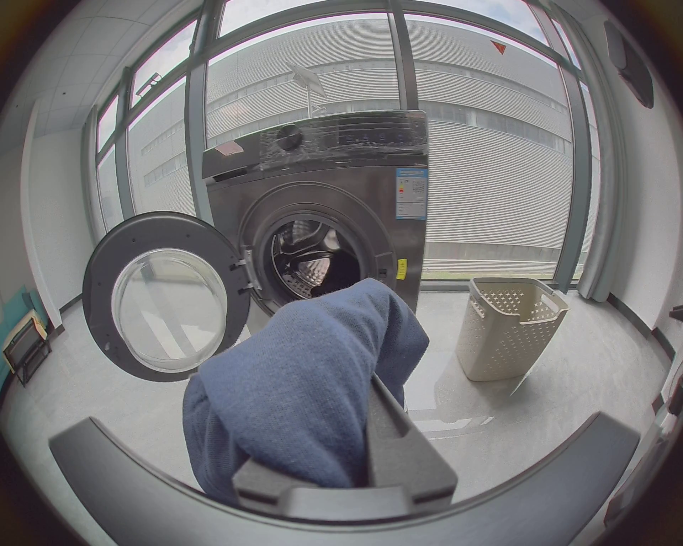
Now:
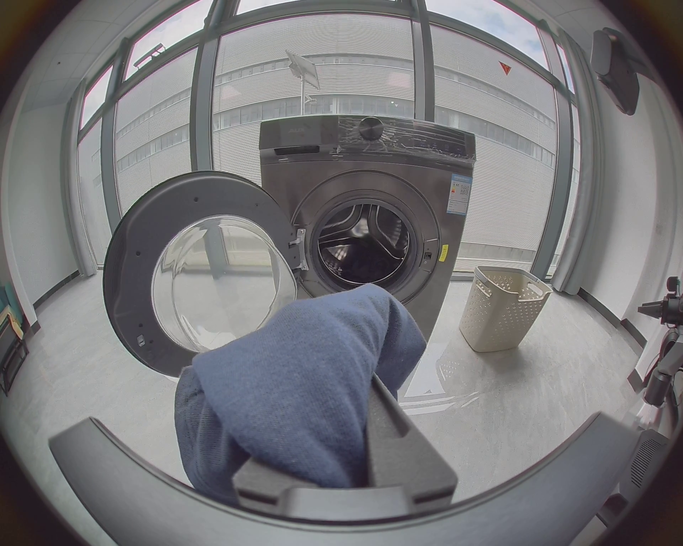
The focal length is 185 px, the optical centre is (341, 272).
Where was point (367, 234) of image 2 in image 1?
[340, 245]
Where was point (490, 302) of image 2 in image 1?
[484, 325]
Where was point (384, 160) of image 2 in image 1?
[310, 169]
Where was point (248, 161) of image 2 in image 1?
hidden
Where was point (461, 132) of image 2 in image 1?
[404, 113]
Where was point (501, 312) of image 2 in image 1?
[497, 337]
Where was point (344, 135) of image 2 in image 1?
[265, 151]
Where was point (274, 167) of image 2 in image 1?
[216, 193]
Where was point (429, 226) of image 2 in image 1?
[378, 238]
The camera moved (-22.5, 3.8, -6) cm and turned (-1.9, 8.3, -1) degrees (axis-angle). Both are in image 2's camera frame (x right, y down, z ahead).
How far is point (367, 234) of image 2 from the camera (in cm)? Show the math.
In image 1: (340, 245)
Lens distortion: small
Without the rotation = (340, 245) rotated by (1.9, -8.3, 1) degrees = (313, 238)
Parallax in x = 313 − 367 = -54 px
Pixels from centre = 313 − 341 = -28 px
Depth = (focal length × move right − pixels from centre × move ahead) / parallax = (185 × (-22.5) − (-28) × (-6)) / (-54) = (-4162.5 − 168) / (-54) = -4330.5 / (-54) = 80.2 cm
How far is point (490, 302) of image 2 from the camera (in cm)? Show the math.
In image 1: (484, 325)
Lens distortion: too large to triangulate
Depth ≈ 63.3 cm
